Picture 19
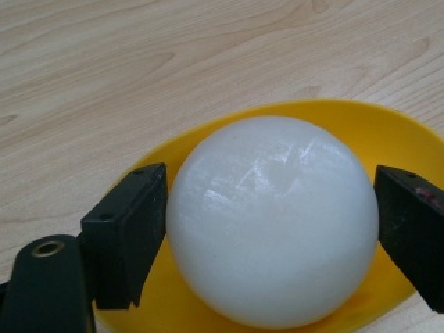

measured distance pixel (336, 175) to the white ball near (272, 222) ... 0.8in
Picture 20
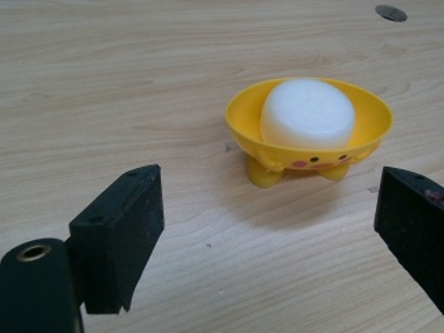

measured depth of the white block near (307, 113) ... 7.9in
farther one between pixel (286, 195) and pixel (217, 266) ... pixel (286, 195)
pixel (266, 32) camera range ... 14.8in
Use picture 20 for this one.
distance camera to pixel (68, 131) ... 10.2in
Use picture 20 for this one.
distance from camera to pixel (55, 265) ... 2.4in
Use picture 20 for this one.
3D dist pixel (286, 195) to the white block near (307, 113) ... 2.7in
